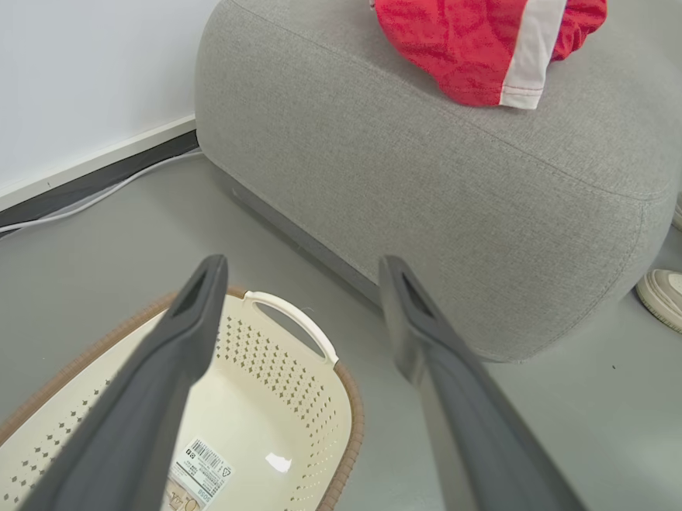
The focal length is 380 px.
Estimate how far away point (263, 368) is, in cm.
41.1
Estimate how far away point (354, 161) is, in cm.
36.7
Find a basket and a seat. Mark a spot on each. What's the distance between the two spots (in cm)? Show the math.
Basket: pixel (275, 367), depth ≈ 39.6 cm
Seat: pixel (453, 182), depth ≈ 31.9 cm
Gap in the image plane ≈ 23.7 cm
Depth gap = 39.6 − 31.9 = 7.7 cm
Total distance = √(gap in the image plane² + depth gap²) = √(23.7² + 7.7²) = 24.9 cm
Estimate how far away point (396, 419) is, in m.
0.43
